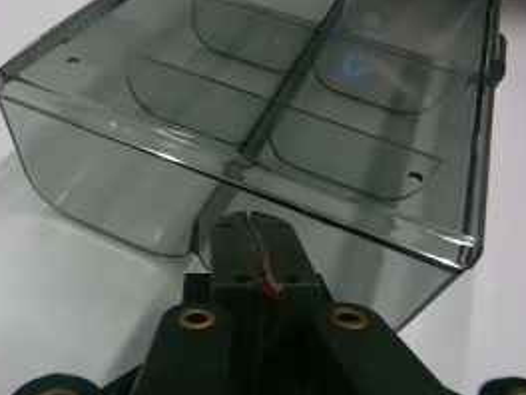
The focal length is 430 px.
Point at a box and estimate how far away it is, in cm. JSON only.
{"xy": [200, 108], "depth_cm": 18.6}
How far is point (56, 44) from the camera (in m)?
0.127
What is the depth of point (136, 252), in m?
0.141
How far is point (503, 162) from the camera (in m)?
0.184
